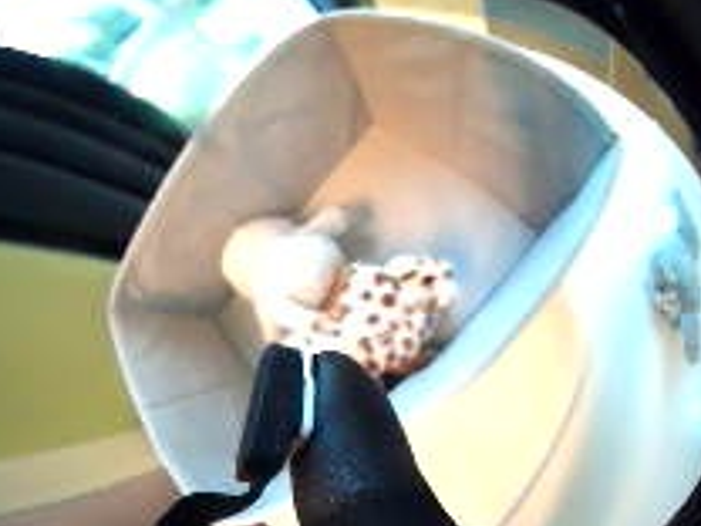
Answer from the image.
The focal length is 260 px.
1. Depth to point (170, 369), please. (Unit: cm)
19.7
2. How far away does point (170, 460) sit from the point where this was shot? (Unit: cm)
13.0
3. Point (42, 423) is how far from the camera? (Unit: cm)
14.9
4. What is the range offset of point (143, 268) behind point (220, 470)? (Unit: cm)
5.0
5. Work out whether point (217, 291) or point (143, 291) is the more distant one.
point (217, 291)
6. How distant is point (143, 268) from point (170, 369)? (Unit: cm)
10.9
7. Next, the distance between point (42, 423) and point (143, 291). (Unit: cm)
31.3
